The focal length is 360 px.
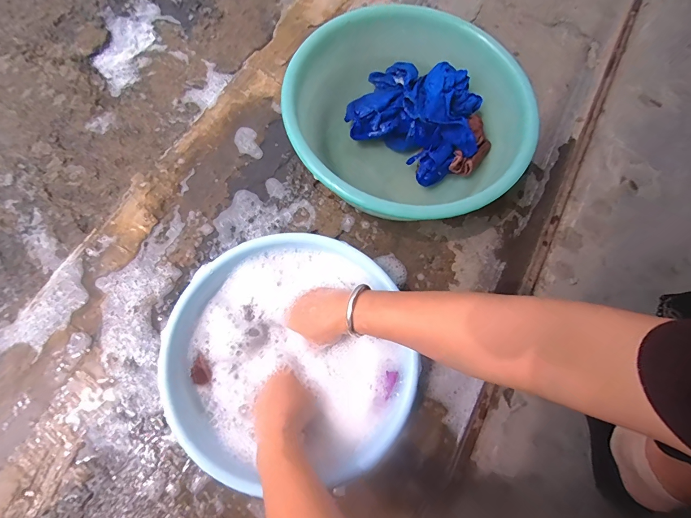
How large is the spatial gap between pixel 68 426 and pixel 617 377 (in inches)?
23.16

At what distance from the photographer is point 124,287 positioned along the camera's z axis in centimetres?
51.0

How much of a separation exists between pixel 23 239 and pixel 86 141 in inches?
7.10

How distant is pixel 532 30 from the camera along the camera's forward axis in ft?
2.342

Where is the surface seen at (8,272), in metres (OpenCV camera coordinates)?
(-0.482, 0.019, 0.512)

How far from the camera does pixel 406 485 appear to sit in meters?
0.473

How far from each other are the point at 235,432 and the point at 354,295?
0.684 feet

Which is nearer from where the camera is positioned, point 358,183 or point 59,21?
point 358,183

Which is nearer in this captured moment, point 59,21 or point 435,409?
point 435,409

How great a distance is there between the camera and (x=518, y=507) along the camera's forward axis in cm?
48.7

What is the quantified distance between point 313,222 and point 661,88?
0.766m

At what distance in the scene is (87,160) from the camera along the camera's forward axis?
0.575 meters

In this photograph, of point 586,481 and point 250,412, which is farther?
point 586,481

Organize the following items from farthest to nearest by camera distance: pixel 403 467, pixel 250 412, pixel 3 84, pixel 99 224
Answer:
pixel 3 84, pixel 99 224, pixel 403 467, pixel 250 412

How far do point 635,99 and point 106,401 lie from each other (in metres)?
1.045

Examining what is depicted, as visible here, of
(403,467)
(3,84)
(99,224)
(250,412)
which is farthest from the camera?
(3,84)

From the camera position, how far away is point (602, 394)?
0.255m

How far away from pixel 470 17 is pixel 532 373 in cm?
73.0

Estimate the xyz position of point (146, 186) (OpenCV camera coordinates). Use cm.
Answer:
(-31.0, -11.3, 55.5)

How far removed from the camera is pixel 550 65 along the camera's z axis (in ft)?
2.264

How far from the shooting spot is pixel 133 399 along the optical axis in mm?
467

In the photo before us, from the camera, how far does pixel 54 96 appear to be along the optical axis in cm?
61.1

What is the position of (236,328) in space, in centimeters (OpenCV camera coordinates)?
(-13.1, 8.3, 42.9)
